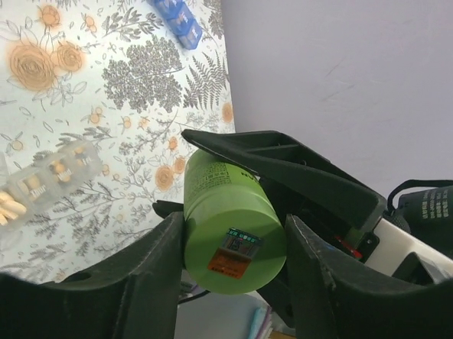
Q: Left or right: where is the blue compartment strip at column 177, row 17 relative to the jaws?
A: left
Q: How far is the blue compartment strip at column 177, row 17 beyond where the jaws currently end, along the gripper axis in inches? No need to be exact.
A: about 15 inches
